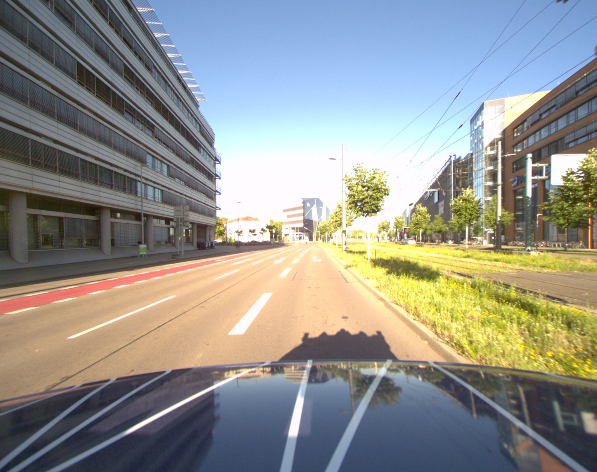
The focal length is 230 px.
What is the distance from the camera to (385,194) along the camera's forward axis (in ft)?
40.4

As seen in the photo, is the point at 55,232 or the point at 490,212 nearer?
the point at 55,232

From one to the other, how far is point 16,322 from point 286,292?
20.7 ft

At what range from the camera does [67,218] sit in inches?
673

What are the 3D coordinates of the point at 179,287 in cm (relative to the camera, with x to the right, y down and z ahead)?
(-452, 199, 921)

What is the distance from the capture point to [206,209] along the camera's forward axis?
4106cm

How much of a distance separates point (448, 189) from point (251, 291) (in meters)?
74.2

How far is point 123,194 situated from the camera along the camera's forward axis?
69.0 feet

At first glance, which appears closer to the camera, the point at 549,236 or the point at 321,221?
the point at 549,236

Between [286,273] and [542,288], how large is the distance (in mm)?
9767

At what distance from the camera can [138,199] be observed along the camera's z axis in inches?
903

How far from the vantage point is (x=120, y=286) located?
992cm

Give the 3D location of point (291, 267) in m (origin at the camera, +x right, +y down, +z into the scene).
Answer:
(-0.38, 1.88, 13.97)

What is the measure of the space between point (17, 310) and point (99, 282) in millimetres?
4609

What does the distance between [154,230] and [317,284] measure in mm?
25397

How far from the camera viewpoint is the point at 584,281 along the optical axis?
839 centimetres

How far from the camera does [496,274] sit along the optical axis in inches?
406

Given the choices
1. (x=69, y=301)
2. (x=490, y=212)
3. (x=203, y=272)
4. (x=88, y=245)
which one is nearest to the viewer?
(x=69, y=301)

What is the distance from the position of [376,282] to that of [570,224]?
99.2ft

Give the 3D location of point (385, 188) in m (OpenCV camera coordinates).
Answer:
(4.64, -2.51, 12.19)

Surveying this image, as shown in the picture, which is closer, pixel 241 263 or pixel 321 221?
pixel 241 263

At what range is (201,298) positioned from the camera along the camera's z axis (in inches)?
285

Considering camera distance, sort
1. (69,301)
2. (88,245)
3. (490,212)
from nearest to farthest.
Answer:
1. (69,301)
2. (88,245)
3. (490,212)
